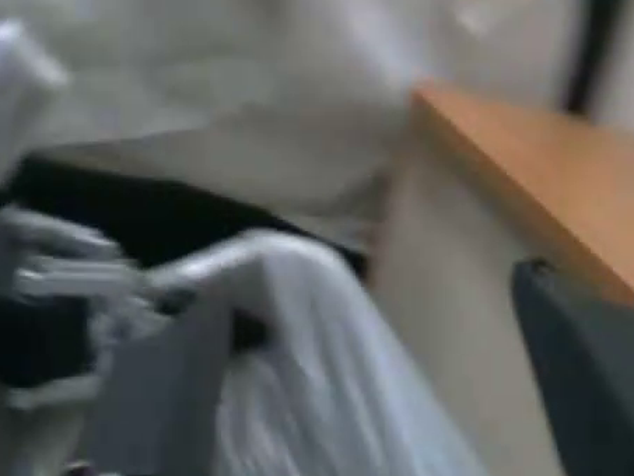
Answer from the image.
Looking at this photo, what's the depth of the point at x=340, y=111? (in inches) No need to be exact. Tell me briefly.

The point at x=340, y=111 is at a depth of 25 in.

Quick one: depth of the point at x=80, y=342? (in inches) No need to be exact. Tell me briefly.

The point at x=80, y=342 sits 11 in from the camera.

Depth reading at the point at x=228, y=7? (in inches) No need to be exact. Use a full sentence.

The point at x=228, y=7 lies at roughly 19 in from the camera.

In the actual world, the point at x=209, y=6 is how far from the point at x=255, y=122? (in inches) No need to be exact. Use a full sentence.

The segment joining the point at x=209, y=6 and the point at x=255, y=122 has a length of 4 in.

Is the point at x=388, y=93 less than 60 in away from where the picture was taken? True or false?

True.

Compute the depth of the point at x=473, y=77 in camera coordinates. (in inches) No need to be exact. Use a full sentence.

The z-distance from the camera to the point at x=473, y=77 is 28 in.

How far apart, point to point, are the point at x=228, y=7 and the point at x=340, y=111? (in inches) No need to be exact. Use a full sentence.

Measured point to point, the point at x=228, y=7 and the point at x=340, y=111 are 7 in apart.

Could you check which is nearer to the camera, the point at x=255, y=122 or the point at x=209, y=6? Use a full sentence.

Of the point at x=255, y=122 and the point at x=209, y=6, the camera is closer to the point at x=209, y=6.

